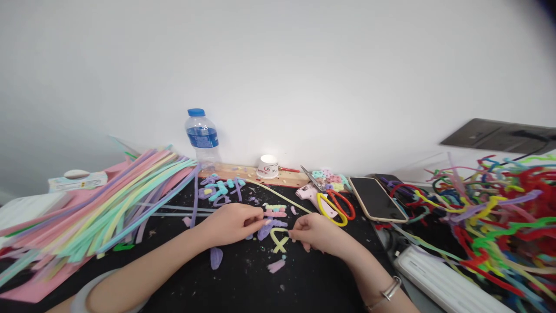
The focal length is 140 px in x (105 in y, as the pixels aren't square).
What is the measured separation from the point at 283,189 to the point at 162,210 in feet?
0.919

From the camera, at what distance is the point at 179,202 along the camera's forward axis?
312 mm

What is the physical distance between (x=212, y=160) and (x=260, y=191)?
21.5 centimetres

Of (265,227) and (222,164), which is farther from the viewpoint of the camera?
(222,164)

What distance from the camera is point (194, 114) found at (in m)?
0.289

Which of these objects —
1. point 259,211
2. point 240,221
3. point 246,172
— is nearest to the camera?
point 240,221

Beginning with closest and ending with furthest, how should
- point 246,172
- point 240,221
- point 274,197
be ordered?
1. point 240,221
2. point 274,197
3. point 246,172

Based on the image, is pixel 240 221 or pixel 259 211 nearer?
pixel 240 221

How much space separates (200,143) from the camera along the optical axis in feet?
1.056

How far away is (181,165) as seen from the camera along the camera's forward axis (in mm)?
392

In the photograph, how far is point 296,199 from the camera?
35.4cm

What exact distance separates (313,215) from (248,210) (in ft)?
0.406

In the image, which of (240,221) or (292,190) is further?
(292,190)

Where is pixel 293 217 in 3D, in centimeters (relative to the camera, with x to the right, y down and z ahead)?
(3.4, 18.2, 30.7)

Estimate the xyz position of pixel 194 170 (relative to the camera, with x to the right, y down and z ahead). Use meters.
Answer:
(-0.241, 0.053, 0.393)

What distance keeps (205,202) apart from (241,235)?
14.6cm

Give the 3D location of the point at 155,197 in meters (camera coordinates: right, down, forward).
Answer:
(-0.274, 0.122, 0.307)

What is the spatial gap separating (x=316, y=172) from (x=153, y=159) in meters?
0.459

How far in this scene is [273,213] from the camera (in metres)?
0.296

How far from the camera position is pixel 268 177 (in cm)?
40.7

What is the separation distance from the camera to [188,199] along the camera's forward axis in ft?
1.051

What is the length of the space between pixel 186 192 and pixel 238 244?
0.202 metres

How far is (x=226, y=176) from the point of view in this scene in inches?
16.02
